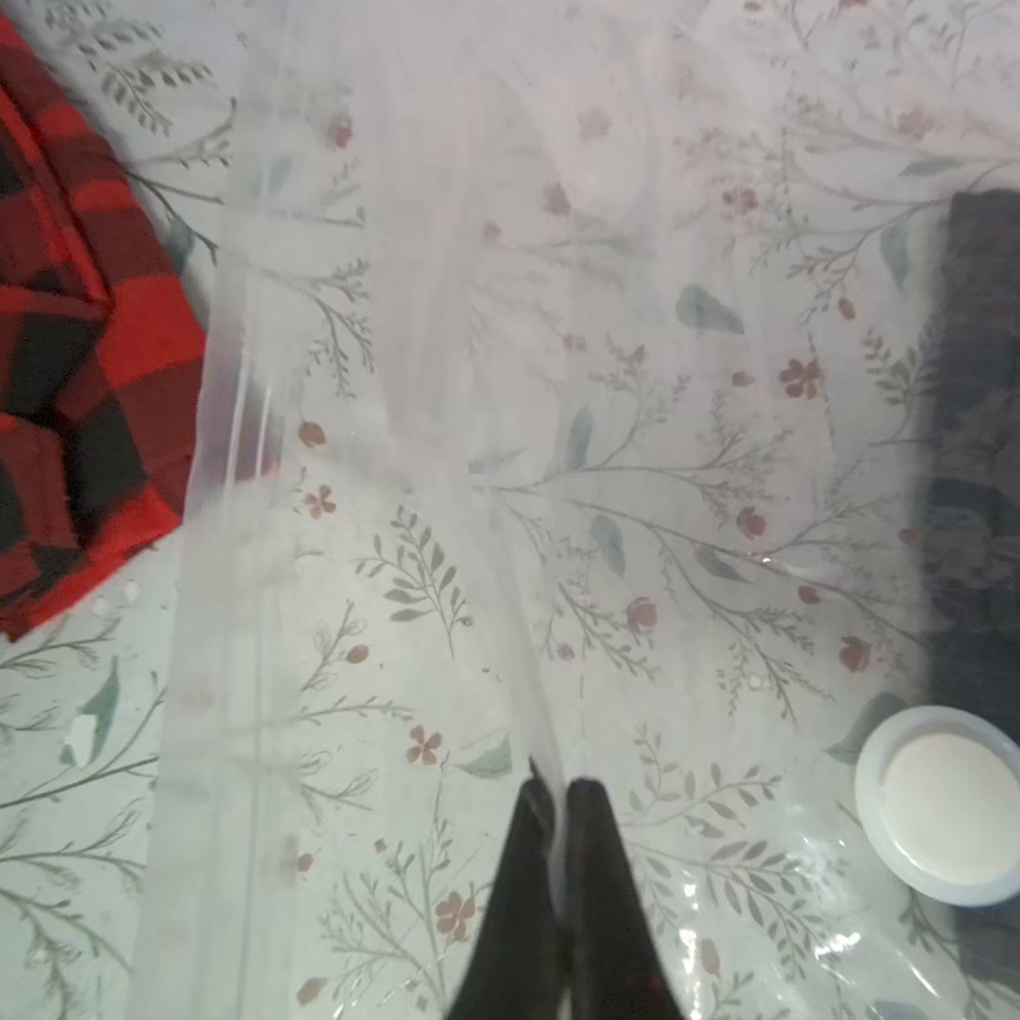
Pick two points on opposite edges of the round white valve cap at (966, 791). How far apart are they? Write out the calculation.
Actual size ≈ 6.0 cm
Opposite edges: (889, 869), (1015, 743)
Apparent size = √((1015 − 889)² + (869 − 743)²) = 178 px
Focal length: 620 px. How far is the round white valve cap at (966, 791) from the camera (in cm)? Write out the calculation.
Depth = focal length × actual size / apparent size = 620 × 6.0 / 178 = 20.9 cm
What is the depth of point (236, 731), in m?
0.22
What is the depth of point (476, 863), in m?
0.21
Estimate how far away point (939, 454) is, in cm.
24.3
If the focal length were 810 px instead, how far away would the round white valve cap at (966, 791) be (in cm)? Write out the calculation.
Depth = focal length × actual size / apparent size = 810 × 6.0 / 178 = 27.3 cm
